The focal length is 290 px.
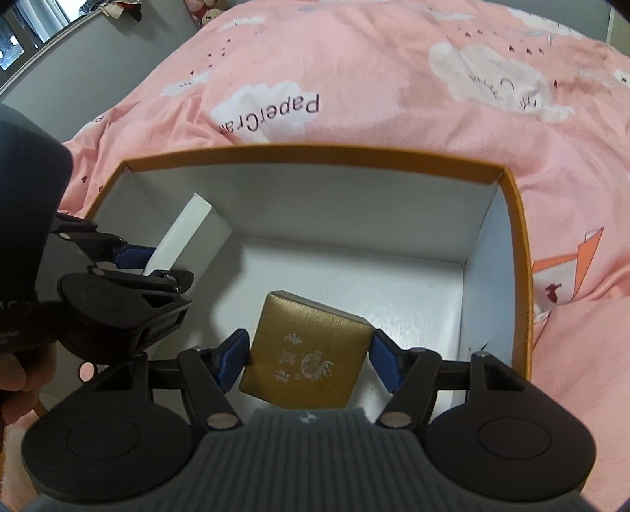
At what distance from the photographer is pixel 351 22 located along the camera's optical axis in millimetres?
306

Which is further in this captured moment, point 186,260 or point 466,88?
point 466,88

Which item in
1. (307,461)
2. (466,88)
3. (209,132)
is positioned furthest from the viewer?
(209,132)

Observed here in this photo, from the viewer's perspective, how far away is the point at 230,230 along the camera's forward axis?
271 millimetres

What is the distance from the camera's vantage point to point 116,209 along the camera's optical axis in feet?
0.727

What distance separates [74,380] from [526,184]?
43.4 cm

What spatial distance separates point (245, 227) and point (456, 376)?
0.222m

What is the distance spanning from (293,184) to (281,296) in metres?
0.086

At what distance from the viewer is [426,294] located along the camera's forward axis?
22.0 centimetres

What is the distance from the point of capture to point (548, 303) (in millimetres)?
175

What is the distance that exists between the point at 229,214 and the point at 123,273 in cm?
12.5

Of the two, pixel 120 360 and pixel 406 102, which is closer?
pixel 120 360

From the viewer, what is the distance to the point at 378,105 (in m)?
0.255

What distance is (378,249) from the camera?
0.781 feet

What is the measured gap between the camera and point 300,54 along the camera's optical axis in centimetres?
31.1

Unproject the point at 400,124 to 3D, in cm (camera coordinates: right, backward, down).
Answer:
(8.4, -24.3, -13.0)

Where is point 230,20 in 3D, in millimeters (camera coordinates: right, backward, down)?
(-249, -671, -771)

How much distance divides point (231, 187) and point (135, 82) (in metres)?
1.637

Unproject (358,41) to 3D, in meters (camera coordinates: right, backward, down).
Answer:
(0.062, -0.287, -0.279)

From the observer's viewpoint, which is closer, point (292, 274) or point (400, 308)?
point (400, 308)

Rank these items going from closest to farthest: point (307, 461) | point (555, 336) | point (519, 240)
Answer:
point (307, 461) → point (519, 240) → point (555, 336)

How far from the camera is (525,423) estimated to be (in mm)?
46

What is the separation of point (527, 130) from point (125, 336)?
34.8cm
